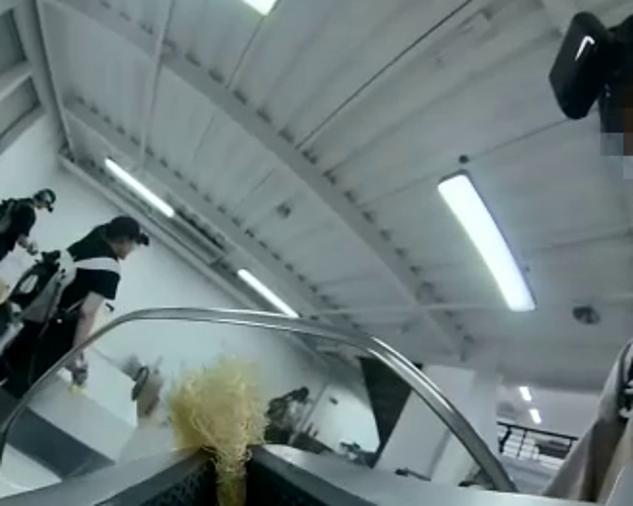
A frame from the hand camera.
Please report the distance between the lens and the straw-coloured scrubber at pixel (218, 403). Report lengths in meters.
The camera is 0.08 m from the straw-coloured scrubber at pixel (218, 403).
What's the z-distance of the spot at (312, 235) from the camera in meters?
Approximately 3.40 m.
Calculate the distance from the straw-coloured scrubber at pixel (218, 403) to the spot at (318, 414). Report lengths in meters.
Approximately 5.48 m.
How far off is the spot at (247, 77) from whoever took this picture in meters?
Estimated at 2.08 m.
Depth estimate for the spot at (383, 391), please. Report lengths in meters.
I'd estimate 4.25 m.
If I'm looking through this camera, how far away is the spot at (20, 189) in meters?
It's about 2.93 m away.
